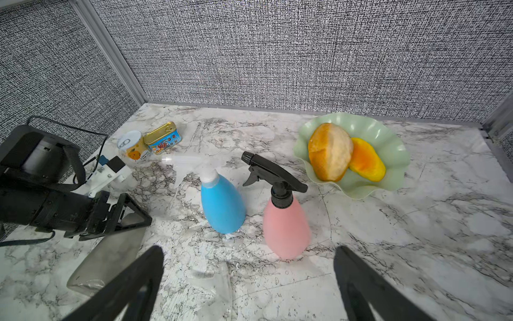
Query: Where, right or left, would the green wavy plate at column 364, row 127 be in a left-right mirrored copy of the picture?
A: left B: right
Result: A
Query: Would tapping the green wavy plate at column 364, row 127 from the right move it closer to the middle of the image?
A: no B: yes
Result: B
